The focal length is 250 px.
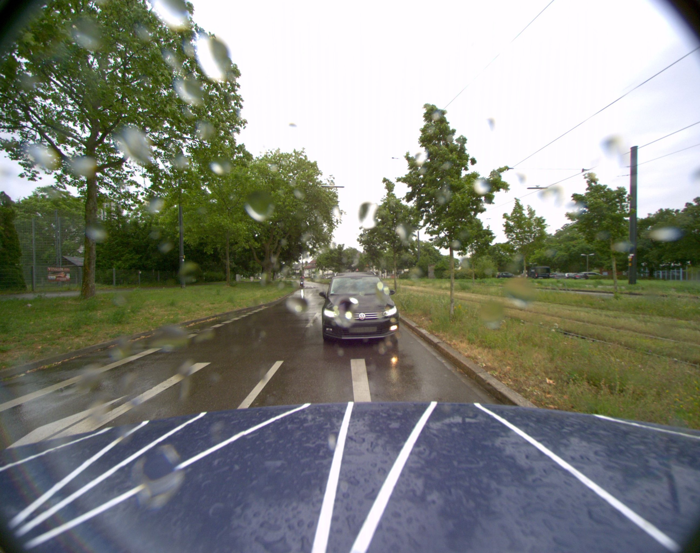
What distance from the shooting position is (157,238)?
2258 centimetres

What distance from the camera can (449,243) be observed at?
22.6ft

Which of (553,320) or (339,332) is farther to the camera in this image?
(553,320)

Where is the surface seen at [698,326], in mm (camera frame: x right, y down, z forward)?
(9781, 1333, 6932)

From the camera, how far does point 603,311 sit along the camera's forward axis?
9.82 metres

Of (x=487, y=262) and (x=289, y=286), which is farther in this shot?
(x=487, y=262)

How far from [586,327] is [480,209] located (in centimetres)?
454

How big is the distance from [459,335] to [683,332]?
5939 mm

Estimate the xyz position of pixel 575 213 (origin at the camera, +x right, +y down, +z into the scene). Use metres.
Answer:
(12.08, -3.54, 13.24)

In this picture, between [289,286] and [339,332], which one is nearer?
[339,332]

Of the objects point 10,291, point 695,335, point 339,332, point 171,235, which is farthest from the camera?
point 171,235

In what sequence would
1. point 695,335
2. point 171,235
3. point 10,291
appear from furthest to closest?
point 171,235 → point 10,291 → point 695,335

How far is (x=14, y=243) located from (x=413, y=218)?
21.6 metres

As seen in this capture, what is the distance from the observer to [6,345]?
5230 mm

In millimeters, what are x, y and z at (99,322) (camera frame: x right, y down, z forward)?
(-7413, 1283, 7228)

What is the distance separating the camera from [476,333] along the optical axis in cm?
667

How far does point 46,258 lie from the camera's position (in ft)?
107

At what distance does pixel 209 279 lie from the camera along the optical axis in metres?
37.2

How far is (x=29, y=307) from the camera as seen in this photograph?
28.6ft

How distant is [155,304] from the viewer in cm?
1126

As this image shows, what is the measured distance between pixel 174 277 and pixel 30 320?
21.6 m

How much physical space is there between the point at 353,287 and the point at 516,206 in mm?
15368

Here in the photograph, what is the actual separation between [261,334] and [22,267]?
16786 millimetres
